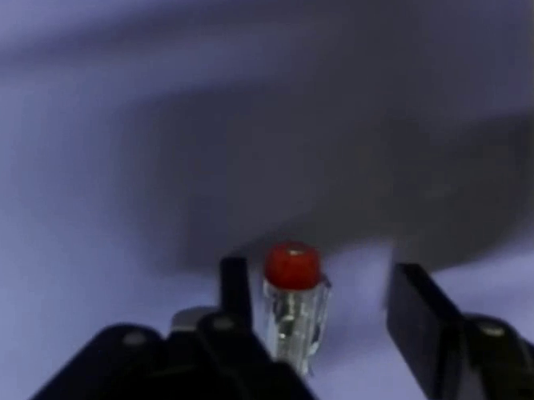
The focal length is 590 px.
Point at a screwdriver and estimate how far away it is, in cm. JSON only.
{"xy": [294, 309], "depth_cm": 17.0}
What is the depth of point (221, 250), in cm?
16.9
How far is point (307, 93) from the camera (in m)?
0.155
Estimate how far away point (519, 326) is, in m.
0.190
